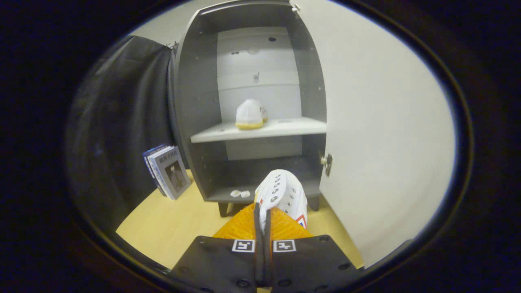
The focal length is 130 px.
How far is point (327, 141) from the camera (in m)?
0.28
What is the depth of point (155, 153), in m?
0.43
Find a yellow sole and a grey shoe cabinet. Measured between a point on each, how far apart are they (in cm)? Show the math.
Yellow sole: at (250, 126), depth ~ 26.6 cm
Grey shoe cabinet: at (195, 101), depth ~ 30.6 cm
Difference across the image ~ 18.6 cm
Depth difference = 30.6 - 26.6 = 4.0 cm
Straight-line distance = sqrt(difference across the image**2 + depth difference**2) = sqrt(18.6**2 + 4.0**2) = 19.0 cm
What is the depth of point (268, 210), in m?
0.12
